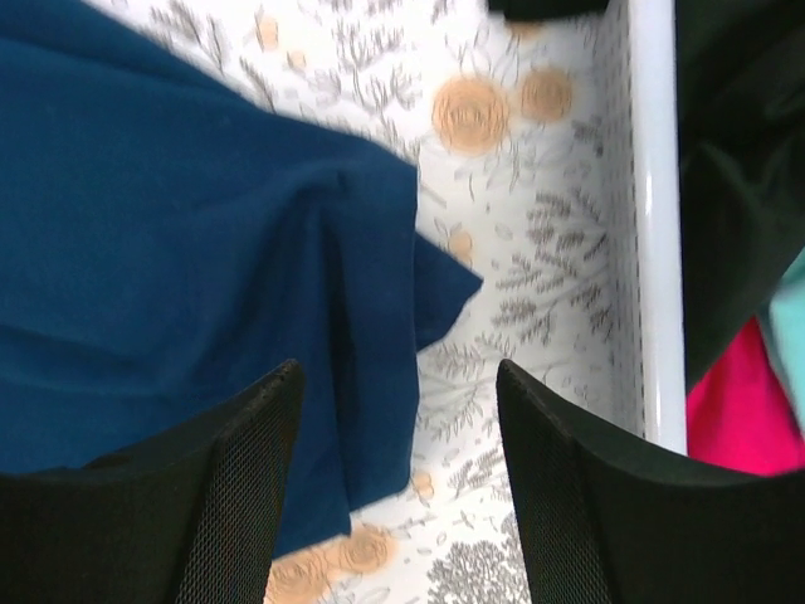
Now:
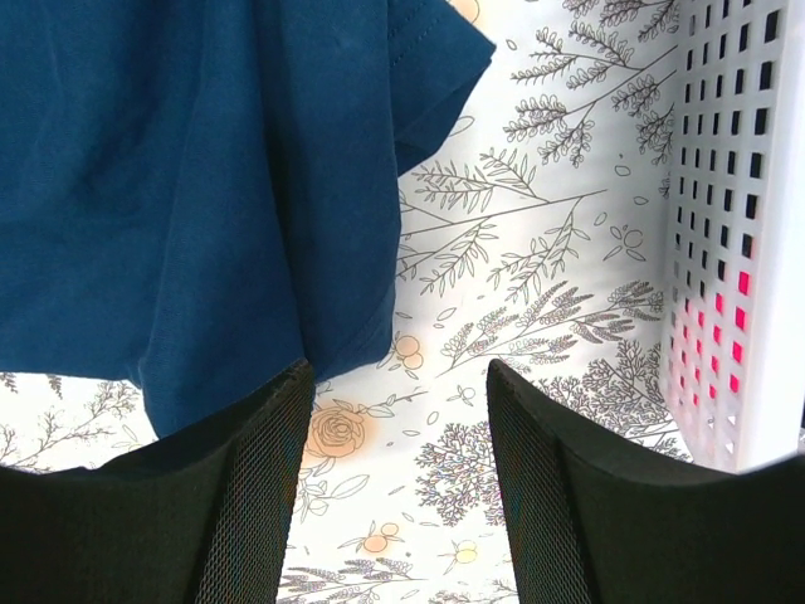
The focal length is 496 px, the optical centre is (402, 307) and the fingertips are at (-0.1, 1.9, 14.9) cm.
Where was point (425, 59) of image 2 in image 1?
[437, 292]
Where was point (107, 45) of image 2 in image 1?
[229, 289]
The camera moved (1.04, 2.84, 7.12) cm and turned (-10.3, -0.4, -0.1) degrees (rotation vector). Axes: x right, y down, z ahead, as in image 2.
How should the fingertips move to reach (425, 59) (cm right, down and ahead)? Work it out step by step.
In image 1: (437, 292)
Lens distortion: small
With the camera's turn undone = (437, 292) rotated by (10.3, 0.4, 0.1) degrees = (441, 201)
Disparity in y = 201 - 59 = 142 px
Pixels from centre = 201 - 307 = -106 px
Depth = (focal length * move down - pixels from centre * move ahead) / disparity = (496 * 2.84 - (-106) * 7.12) / 142 = (1408.64 - (-754.72)) / 142 = 2163.36 / 142 = 15.2 cm
Right of the camera = (x - centre x) * depth / focal length = (425 - 402) * 15.2 / 496 = 0.7 cm
Down from the camera = (y - centre y) * depth / focal length = (59 - 307) * 15.2 / 496 = -7.6 cm
Offset = (right, down, depth) - fingertips = (0.7, -7.6, 15.2) - (-0.1, 1.9, 14.9) = (0.8, -9.5, 0.3) cm
Is that point where the fingertips would close? no
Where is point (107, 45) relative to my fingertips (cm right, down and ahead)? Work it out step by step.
In image 1: (229, 289)
Lens distortion: small
With the camera's turn undone = (229, 289) rotated by (10.3, 0.4, 0.1) degrees = (229, 198)
Disparity in y = 198 - 45 = 153 px
Pixels from centre = 198 - 307 = -109 px
Depth = (focal length * move down - pixels from centre * move ahead) / disparity = (496 * 2.84 - (-109) * 7.12) / 153 = (1408.64 - (-776.08)) / 153 = 2184.72 / 153 = 14.3 cm
Right of the camera ~ -8.7 cm
Down from the camera ~ -7.7 cm
Offset = (right, down, depth) - fingertips = (-8.7, -7.7, 14.3) - (-0.1, 1.9, 14.9) = (-8.6, -9.6, -0.6) cm
Is that point where the fingertips would close? no
